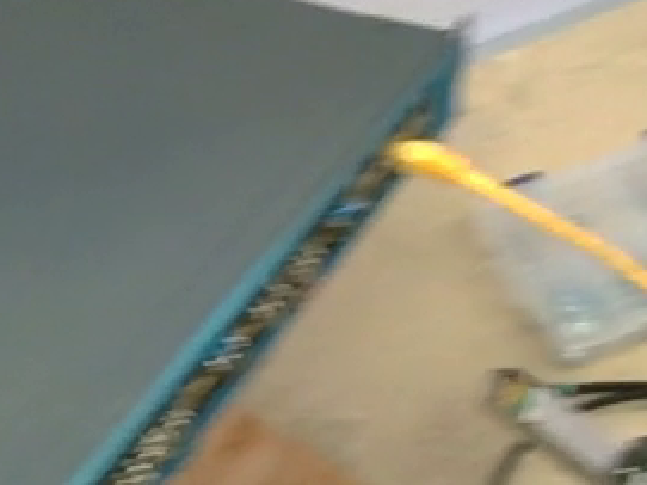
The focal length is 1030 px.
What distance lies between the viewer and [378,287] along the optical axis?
74.6 centimetres

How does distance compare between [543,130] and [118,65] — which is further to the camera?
[543,130]

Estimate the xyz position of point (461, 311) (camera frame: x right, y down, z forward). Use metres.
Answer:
(0.096, 0.050, 0.725)

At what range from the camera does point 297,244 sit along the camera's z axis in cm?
38.1

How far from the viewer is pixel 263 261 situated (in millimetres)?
371

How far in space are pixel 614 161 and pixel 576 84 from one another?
0.135 metres

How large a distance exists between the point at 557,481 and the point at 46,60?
39.0 cm

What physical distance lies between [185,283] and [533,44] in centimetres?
61.5

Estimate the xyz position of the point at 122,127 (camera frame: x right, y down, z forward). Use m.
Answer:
(-0.085, -0.048, 0.439)

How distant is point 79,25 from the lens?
0.506 metres

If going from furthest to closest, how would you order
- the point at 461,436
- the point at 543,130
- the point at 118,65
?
1. the point at 543,130
2. the point at 461,436
3. the point at 118,65

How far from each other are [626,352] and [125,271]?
1.402 feet

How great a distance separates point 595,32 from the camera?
91.1 cm

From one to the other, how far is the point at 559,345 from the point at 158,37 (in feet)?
1.086

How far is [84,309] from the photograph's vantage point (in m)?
0.356

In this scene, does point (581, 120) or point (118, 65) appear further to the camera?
point (581, 120)

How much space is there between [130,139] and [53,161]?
0.107 ft

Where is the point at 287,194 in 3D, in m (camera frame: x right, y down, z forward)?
(-0.014, -0.017, 0.399)

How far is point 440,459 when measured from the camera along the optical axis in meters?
0.649

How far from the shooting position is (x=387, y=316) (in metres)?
0.728

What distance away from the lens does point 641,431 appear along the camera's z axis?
651mm

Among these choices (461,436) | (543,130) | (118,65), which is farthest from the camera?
(543,130)
